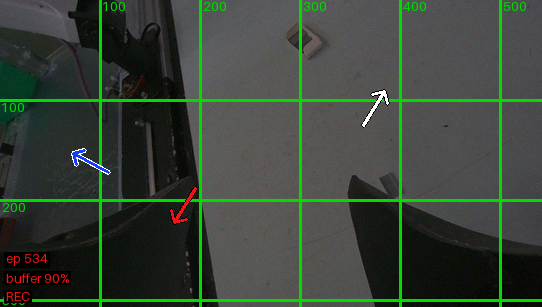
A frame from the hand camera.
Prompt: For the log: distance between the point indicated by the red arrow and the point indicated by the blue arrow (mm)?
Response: 597 mm

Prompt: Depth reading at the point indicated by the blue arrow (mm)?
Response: 578 mm

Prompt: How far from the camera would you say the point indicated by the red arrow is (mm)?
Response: 118 mm

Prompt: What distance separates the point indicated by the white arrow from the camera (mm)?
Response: 336 mm

